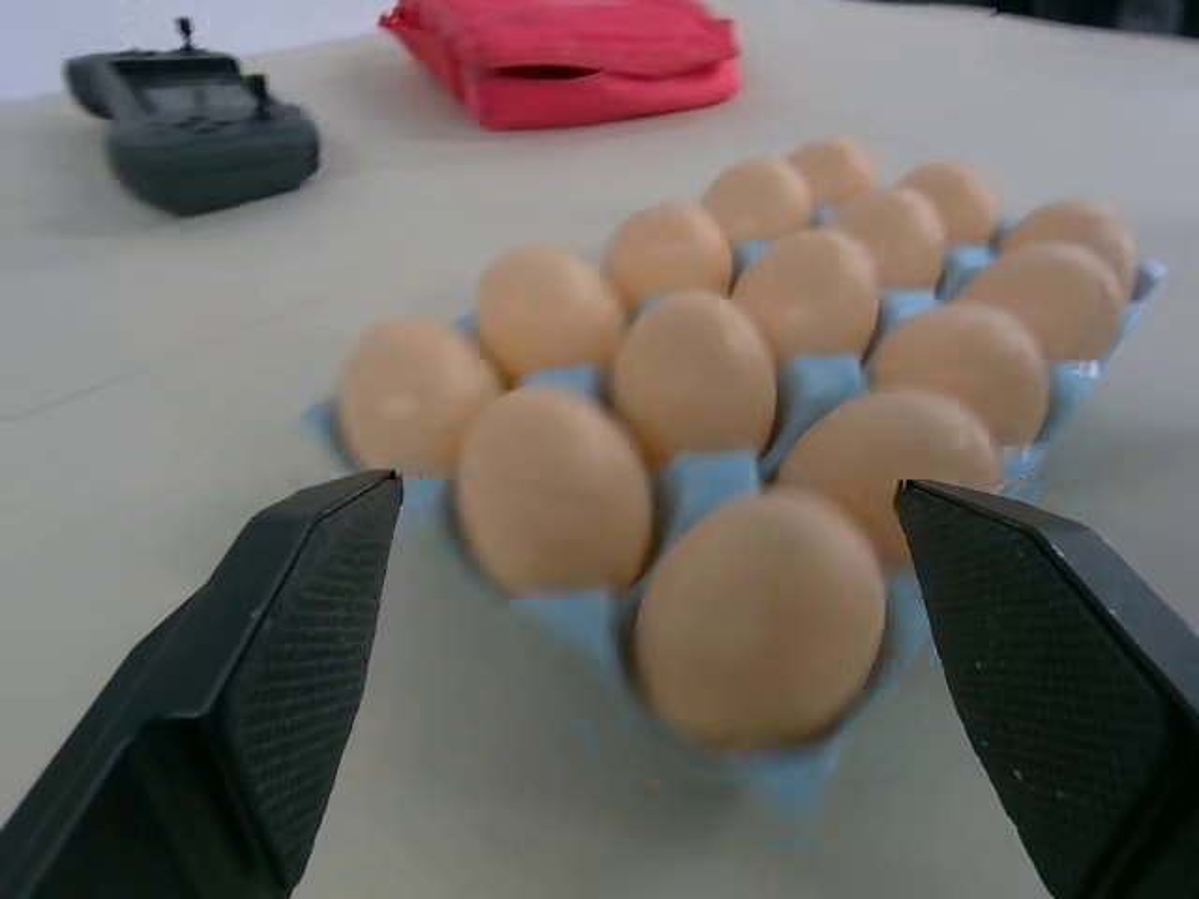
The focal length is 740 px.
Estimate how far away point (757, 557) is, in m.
0.11
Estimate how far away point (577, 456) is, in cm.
13.8
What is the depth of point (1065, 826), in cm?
6.6
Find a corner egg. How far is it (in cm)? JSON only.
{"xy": [761, 615], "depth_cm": 10.8}
